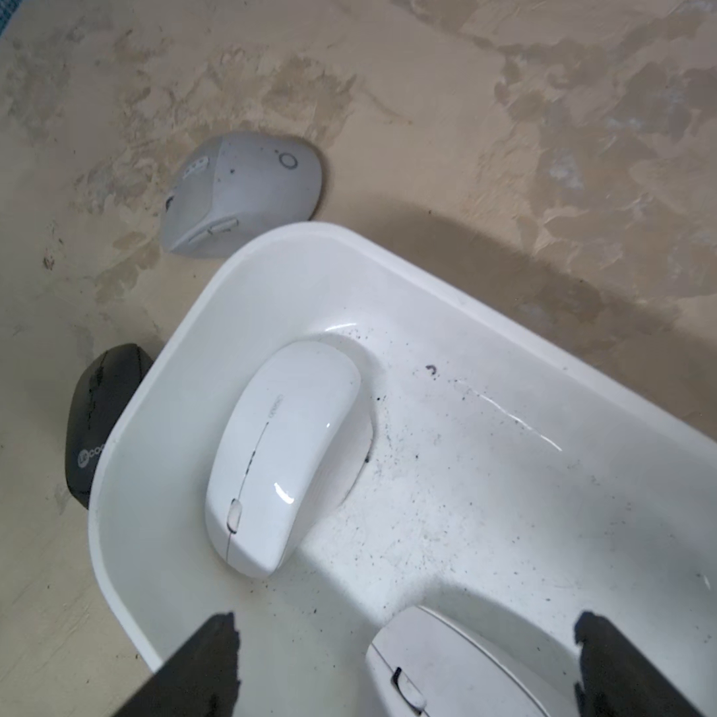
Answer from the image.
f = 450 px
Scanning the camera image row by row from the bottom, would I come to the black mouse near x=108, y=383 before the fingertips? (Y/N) N
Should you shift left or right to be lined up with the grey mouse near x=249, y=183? left
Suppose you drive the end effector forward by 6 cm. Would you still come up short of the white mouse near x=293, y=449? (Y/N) Y
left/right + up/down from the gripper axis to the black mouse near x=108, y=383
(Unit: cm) 17 cm to the left; 2 cm down
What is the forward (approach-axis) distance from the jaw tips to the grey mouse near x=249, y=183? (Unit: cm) ~21 cm
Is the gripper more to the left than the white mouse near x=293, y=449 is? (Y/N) N
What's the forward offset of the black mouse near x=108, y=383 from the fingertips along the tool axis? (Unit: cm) ~17 cm
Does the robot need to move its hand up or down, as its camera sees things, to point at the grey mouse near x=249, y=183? up
